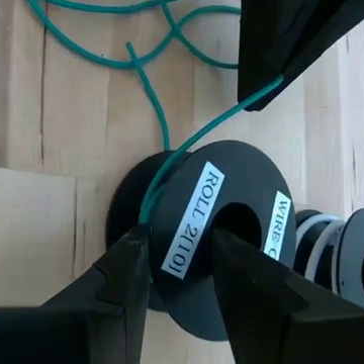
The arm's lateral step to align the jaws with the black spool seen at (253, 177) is 26 mm right.
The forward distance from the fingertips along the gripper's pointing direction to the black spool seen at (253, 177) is 14 mm.
